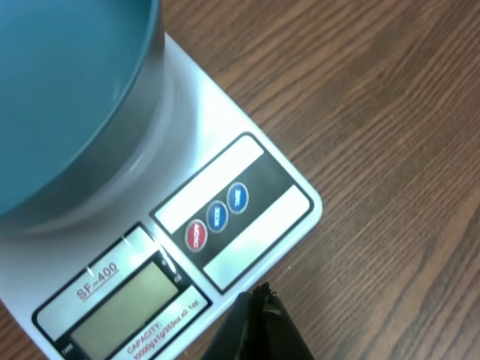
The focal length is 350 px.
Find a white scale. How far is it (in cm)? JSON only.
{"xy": [114, 284], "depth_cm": 16.9}
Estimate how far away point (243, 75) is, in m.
0.217
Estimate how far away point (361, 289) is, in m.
0.189
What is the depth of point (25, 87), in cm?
17.2
